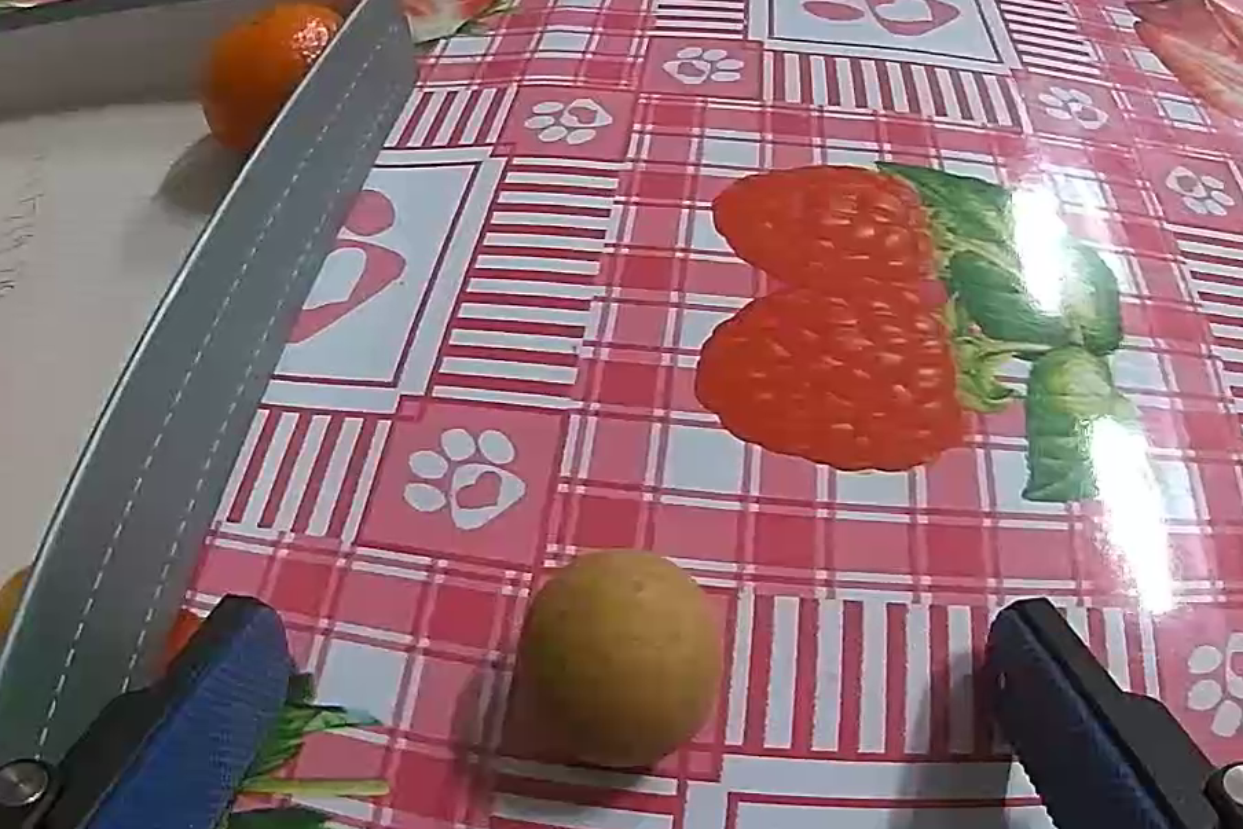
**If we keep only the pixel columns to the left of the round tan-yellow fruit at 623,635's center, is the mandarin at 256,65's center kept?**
yes

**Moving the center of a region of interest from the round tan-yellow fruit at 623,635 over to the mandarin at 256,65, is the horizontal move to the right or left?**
left

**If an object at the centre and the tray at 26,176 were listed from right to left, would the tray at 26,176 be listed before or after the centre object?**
after

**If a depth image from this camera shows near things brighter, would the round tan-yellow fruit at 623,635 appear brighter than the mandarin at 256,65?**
yes

